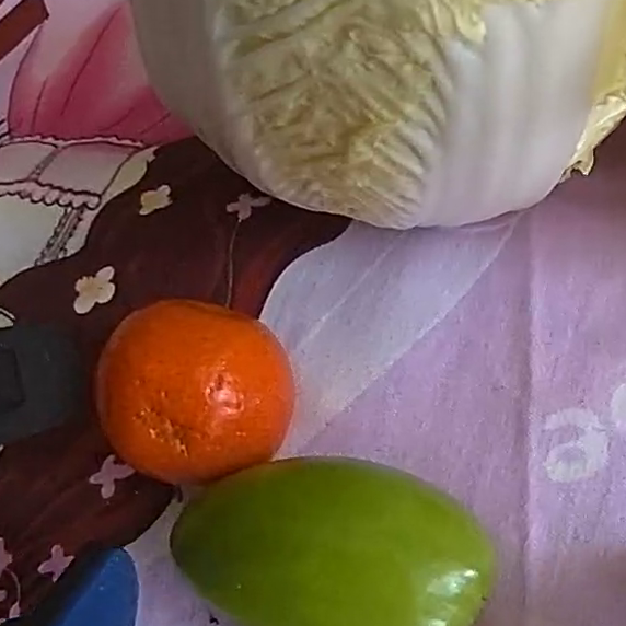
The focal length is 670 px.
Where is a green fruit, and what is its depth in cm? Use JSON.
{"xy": [352, 566], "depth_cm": 9.8}
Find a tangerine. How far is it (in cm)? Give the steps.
Location: (195, 383)
Opposite edges: (194, 301), (194, 483)
Span in pixels = 483 − 301 = 182 px
Physical span ≈ 3.4 cm
Depth = focal length × physical span ÷ span in pixels = 670 × 3.4 ÷ 182 = 12.5 cm
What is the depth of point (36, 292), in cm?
16.5
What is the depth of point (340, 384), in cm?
14.4
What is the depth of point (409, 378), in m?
0.142
